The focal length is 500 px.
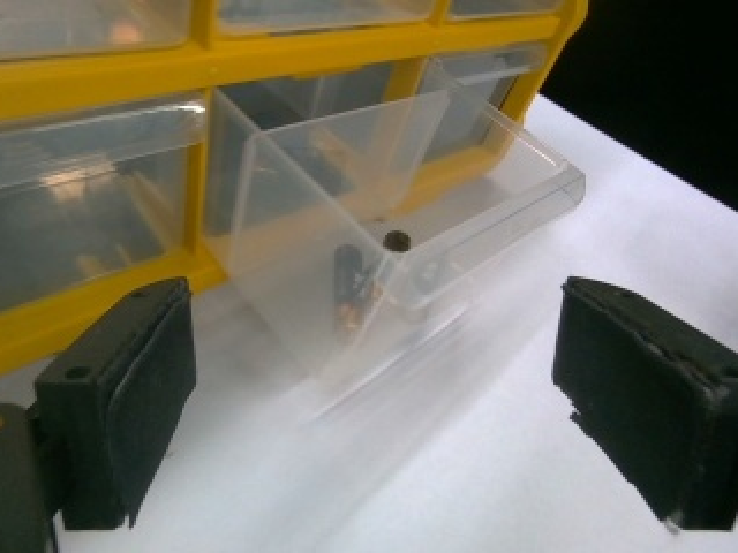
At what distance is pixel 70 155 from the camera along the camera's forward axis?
0.453ft

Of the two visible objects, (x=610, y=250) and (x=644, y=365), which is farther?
(x=610, y=250)

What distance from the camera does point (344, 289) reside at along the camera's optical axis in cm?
16.1

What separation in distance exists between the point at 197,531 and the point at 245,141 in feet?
0.45

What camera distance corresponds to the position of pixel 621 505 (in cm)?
23.4

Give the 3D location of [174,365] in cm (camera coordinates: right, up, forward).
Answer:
(-3.4, -1.5, 8.4)

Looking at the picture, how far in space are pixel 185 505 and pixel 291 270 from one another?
0.09 metres

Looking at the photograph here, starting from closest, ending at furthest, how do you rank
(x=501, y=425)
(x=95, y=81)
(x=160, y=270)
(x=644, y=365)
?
1. (x=644, y=365)
2. (x=95, y=81)
3. (x=160, y=270)
4. (x=501, y=425)

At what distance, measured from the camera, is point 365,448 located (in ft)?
0.70

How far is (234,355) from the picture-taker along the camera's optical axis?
22.0cm

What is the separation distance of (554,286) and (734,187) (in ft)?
1.29

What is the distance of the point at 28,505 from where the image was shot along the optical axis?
0.05 m

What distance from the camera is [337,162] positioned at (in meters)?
0.22

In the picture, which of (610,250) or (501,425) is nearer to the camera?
(501,425)

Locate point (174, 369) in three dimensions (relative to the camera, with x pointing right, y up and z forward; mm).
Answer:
(-34, -16, 84)

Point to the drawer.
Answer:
(434, 197)

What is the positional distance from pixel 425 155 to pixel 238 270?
11.7cm

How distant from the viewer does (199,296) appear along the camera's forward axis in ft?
0.78
